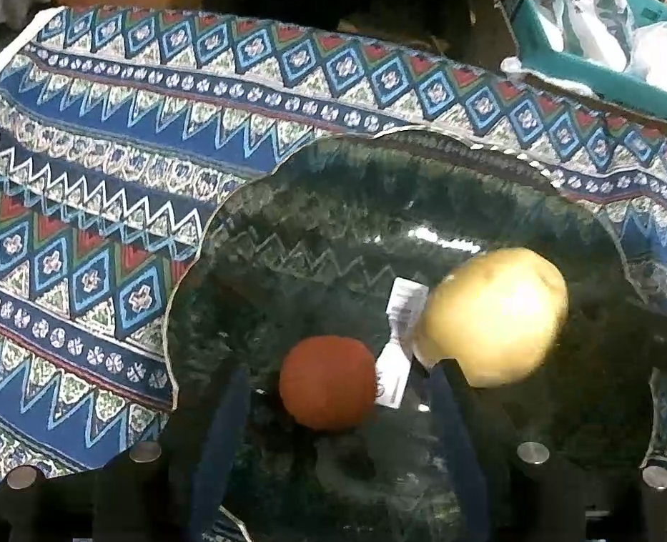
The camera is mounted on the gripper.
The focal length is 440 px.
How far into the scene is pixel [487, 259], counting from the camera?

about 0.189 meters

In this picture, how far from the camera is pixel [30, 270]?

about 0.231 meters

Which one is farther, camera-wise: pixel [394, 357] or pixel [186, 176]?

pixel [186, 176]

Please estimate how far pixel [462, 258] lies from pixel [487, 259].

about 0.064 meters

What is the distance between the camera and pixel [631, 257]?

about 0.243 meters

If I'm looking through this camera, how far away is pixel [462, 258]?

about 0.253 meters

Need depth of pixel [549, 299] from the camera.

about 0.174 meters

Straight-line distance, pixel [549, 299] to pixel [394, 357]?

about 0.089 meters

